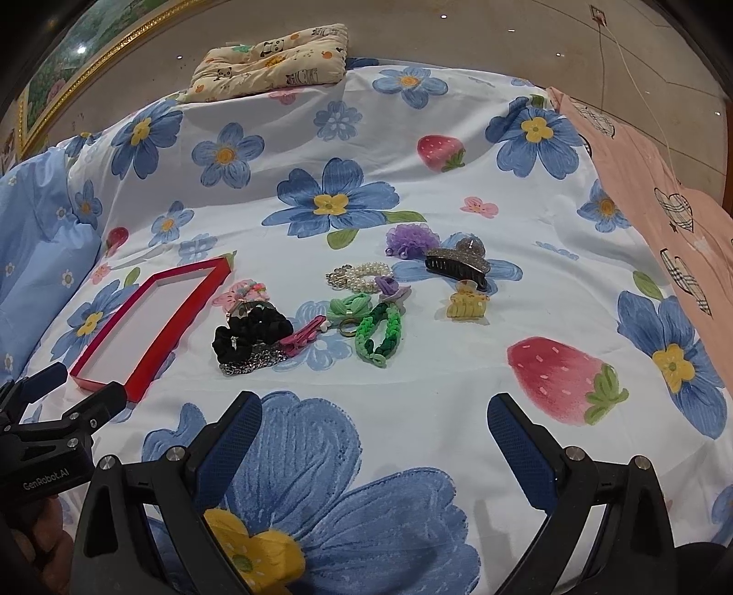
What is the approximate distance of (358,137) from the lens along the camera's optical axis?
56.4 cm

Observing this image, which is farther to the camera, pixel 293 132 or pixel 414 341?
pixel 293 132

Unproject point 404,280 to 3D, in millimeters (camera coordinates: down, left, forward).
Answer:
(-40, -39, 342)

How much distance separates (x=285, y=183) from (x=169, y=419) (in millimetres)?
552

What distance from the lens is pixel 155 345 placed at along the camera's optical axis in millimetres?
263

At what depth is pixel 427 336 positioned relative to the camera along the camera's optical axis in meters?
0.27

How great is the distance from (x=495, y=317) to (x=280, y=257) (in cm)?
33.3

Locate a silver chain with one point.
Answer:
(249, 361)

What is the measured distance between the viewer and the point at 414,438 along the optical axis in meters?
0.18

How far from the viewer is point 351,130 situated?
556 millimetres

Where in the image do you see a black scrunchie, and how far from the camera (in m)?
(257,327), 0.275 m

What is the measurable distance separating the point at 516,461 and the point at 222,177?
0.72 m

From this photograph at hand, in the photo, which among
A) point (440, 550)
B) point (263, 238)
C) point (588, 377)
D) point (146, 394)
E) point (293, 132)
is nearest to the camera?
point (440, 550)

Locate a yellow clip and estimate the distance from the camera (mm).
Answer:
(467, 304), 277 mm

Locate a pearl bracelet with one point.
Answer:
[361,274]

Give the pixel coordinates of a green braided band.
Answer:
[382,336]

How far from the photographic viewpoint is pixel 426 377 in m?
0.23

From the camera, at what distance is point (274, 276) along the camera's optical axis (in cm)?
39.5

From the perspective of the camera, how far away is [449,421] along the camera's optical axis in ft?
0.61

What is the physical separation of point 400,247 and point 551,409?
293mm

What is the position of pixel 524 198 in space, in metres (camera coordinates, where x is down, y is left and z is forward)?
(-0.248, -0.326, 0.507)

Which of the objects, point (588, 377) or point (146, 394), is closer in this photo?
point (588, 377)
